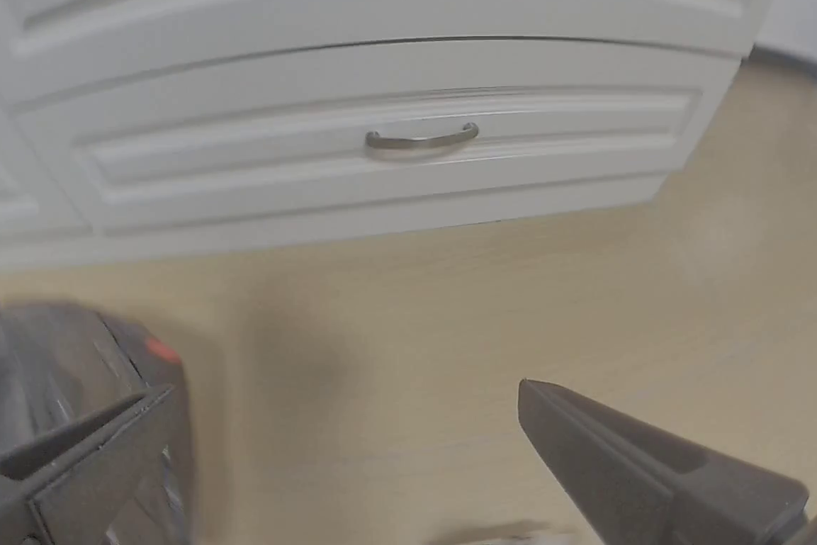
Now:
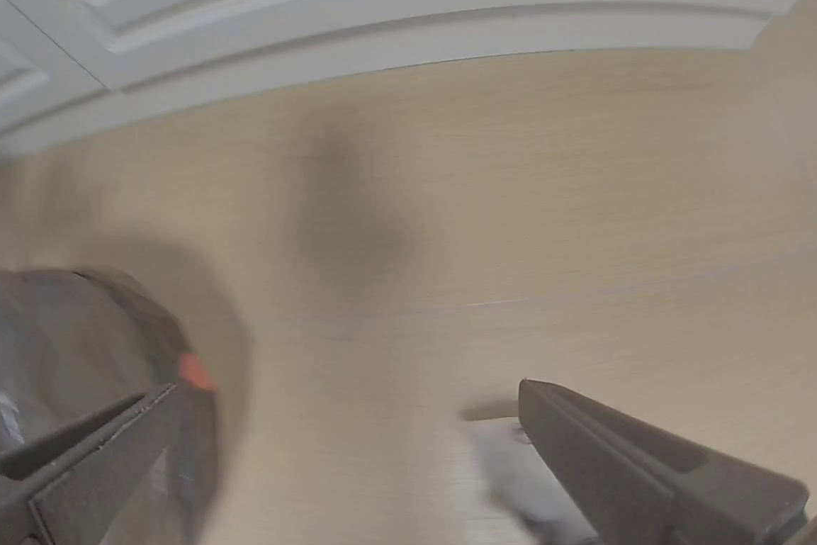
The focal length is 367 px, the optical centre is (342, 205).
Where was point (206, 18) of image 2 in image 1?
[196, 188]
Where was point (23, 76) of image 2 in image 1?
[13, 201]
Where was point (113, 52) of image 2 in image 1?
[107, 201]
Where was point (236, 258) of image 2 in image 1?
[202, 404]
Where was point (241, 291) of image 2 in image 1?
[207, 436]
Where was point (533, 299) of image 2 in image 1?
[475, 438]
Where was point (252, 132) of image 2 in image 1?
[222, 288]
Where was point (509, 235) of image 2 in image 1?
[451, 384]
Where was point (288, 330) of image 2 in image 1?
[252, 474]
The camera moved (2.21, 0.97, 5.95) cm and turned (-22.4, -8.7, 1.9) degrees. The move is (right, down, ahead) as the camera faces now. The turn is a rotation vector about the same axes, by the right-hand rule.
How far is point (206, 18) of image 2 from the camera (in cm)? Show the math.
Match in image 1: (196, 188)
Lens distortion: too large to triangulate
Estimated depth ≈ 30.0 cm
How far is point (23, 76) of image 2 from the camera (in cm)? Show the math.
Match in image 1: (13, 201)
Lens distortion: too large to triangulate
Estimated depth ≈ 33.3 cm
